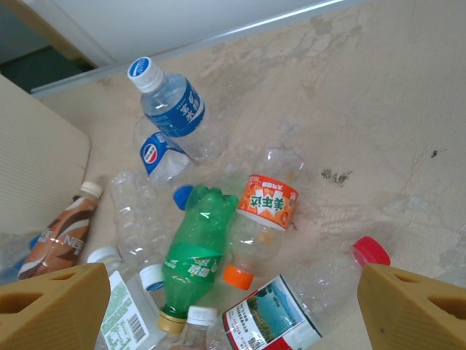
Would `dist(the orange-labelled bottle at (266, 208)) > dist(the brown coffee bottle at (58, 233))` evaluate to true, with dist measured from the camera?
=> no
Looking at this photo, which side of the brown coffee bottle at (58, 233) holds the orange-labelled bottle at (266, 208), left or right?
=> right
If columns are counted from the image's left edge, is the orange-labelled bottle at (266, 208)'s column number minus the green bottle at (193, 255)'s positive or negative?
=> positive
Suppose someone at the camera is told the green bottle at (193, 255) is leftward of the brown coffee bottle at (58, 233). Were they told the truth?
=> no
